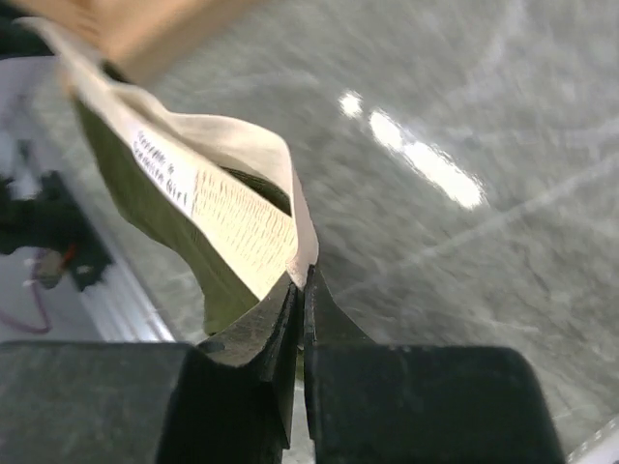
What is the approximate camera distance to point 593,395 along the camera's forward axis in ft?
0.844

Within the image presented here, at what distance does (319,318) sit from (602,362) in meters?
0.264

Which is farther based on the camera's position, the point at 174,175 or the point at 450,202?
the point at 450,202

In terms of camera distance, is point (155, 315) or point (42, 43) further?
point (155, 315)

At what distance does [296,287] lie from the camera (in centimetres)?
12.4

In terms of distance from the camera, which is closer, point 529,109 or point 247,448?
point 247,448

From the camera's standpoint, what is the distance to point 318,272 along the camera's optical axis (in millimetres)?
140

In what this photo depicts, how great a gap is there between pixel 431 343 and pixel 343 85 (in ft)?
0.823

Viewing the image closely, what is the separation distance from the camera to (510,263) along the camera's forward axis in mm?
289

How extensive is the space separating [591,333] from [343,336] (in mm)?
262

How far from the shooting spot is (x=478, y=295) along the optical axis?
0.972 feet

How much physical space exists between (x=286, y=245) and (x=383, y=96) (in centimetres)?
24.5

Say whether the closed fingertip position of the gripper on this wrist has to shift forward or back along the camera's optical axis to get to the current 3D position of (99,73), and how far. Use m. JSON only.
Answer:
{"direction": "forward", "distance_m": 0.062}

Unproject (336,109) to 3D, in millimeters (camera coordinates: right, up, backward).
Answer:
(19, 118, -372)

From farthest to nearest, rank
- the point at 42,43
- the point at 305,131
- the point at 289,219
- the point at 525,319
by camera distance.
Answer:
the point at 305,131 > the point at 525,319 > the point at 42,43 > the point at 289,219

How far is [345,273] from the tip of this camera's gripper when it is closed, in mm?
202

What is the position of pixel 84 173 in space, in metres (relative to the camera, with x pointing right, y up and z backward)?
(-0.337, 0.082, -0.547)

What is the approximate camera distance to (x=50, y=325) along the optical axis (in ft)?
1.782

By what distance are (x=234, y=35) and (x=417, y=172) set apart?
28.1 centimetres

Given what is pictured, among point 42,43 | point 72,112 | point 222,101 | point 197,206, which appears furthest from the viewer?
point 72,112

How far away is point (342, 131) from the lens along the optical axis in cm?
36.5

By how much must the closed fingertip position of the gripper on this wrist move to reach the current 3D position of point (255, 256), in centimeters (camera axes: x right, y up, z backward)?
(-2.1, 0.7, -1.4)

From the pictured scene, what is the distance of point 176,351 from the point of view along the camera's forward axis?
0.113 ft

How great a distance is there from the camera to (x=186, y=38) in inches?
17.56

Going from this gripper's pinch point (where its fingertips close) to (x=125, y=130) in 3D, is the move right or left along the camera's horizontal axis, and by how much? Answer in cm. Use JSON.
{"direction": "left", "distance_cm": 9.6}

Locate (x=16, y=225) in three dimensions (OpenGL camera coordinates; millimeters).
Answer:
(-357, 5, -447)
